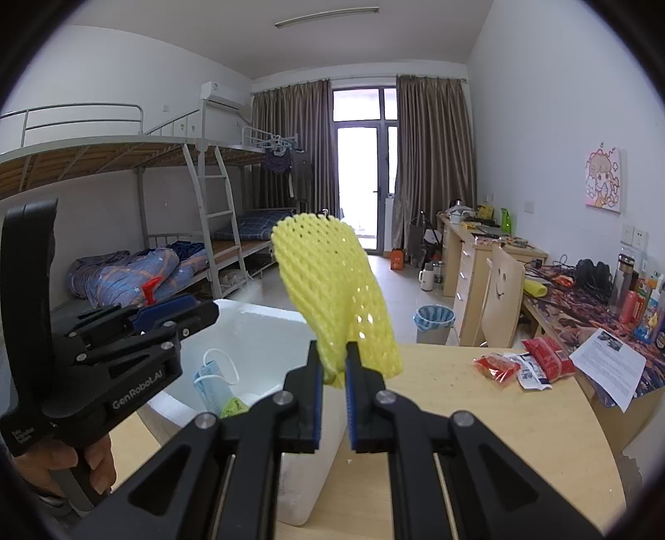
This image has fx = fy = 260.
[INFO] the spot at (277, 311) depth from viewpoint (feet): 1
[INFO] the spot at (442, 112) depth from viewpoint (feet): 9
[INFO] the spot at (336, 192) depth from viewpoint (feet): 12
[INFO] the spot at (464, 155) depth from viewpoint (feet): 9
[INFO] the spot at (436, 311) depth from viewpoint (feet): 5
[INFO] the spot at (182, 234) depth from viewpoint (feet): 6
